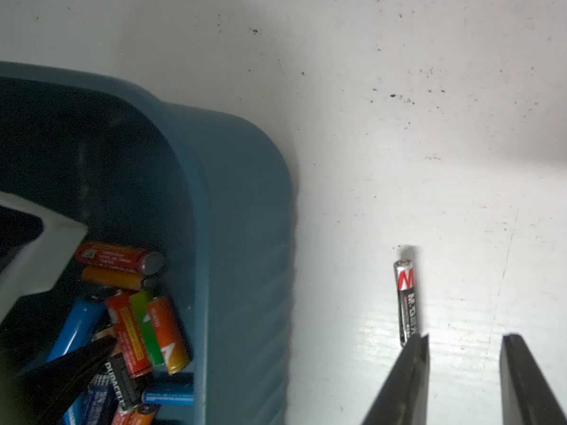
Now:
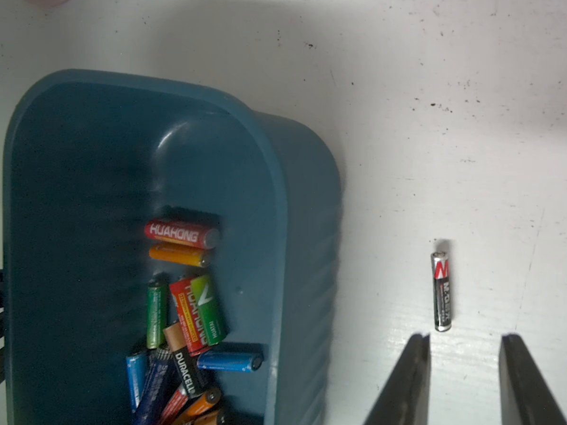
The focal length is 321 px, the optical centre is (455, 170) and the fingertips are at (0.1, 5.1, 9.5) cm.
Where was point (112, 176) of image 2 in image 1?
[26, 186]
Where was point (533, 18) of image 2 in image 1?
out of view
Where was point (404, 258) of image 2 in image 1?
[365, 267]
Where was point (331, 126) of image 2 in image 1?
[281, 122]
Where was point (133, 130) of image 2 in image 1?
[50, 132]
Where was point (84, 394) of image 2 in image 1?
out of view
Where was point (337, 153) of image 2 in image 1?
[286, 152]
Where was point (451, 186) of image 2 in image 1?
[415, 187]
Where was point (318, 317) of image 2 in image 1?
[271, 332]
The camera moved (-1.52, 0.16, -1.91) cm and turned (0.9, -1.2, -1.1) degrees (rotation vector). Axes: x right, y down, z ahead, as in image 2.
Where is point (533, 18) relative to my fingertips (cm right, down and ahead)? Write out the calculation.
Match in image 1: out of view, so can't triangulate
Depth ≈ 17.4 cm
Right of the camera ≈ 4.2 cm
Down from the camera ≈ -7.7 cm
Offset = (right, down, depth) - fingertips = (4.2, -7.7, 17.4) - (0.1, 5.1, 9.5) = (4.1, -12.8, 7.9) cm
Between the fingers? no
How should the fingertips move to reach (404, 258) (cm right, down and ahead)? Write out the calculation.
Match in image 1: (365, 267)
Lens distortion: small
Without the rotation = (365, 267) rotated by (-0.9, 1.2, 1.1) degrees = (370, 270)
Disparity in x = 370 - 404 = -34 px
Pixels from centre = 370 - 455 = -85 px
Depth = (focal length × move right - pixels from centre × move ahead) / disparity = (321 × (-1.52) - (-85) × (-1.91)) / (-34) = (-487.92 - 162.35) / (-34) = -650.27 / (-34) = 19.1 cm
Right of the camera ≈ -3.0 cm
Down from the camera ≈ 4.9 cm
Offset = (right, down, depth) - fingertips = (-3.0, 4.9, 19.1) - (0.1, 5.1, 9.5) = (-3.1, -0.2, 9.6) cm
Between the fingers? no
